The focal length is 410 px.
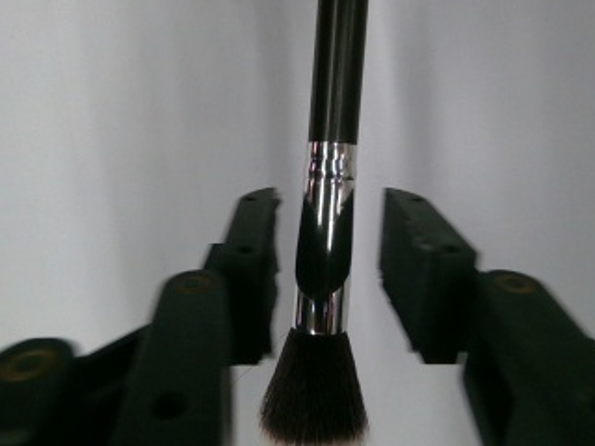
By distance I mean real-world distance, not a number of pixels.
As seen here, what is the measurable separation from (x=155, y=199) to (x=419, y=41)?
0.126m

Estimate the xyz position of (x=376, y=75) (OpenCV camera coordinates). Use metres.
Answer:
(0.031, -0.058, 0.159)

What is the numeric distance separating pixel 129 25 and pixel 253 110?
0.208 ft

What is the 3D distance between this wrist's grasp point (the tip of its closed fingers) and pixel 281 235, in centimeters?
5.9

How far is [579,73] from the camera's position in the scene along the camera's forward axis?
15.0 centimetres

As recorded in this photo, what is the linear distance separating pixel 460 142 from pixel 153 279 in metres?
0.141

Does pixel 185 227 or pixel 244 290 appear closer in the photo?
pixel 244 290

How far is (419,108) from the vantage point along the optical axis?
158 mm

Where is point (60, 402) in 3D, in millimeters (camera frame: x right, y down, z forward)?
(-32, 24, 54)

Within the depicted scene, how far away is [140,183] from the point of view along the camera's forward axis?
6.85 inches

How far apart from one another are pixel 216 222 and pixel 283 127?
49 millimetres

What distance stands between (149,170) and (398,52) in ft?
0.371

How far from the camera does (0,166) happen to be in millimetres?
180

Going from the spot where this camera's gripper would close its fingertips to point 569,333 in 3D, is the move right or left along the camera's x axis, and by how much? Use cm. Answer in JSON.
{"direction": "right", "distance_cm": 3.0}

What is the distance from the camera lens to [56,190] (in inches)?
7.03

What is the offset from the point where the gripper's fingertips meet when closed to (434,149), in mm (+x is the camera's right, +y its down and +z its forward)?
(43, -37, 46)

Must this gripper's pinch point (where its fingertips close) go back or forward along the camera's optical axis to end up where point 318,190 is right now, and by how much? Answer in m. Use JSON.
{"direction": "back", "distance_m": 0.025}

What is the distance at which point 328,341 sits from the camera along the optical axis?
0.090 metres

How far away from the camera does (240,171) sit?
169 mm

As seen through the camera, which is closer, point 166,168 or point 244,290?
point 244,290

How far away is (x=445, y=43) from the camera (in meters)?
0.155

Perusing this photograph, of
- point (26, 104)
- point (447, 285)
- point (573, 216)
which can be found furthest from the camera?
point (26, 104)

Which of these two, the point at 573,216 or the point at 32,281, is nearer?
the point at 573,216

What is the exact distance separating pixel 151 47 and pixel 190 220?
7.4 centimetres

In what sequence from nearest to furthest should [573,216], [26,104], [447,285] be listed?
[447,285], [573,216], [26,104]

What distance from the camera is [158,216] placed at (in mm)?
175

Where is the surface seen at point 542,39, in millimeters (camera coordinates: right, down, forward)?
(93, -70, 151)
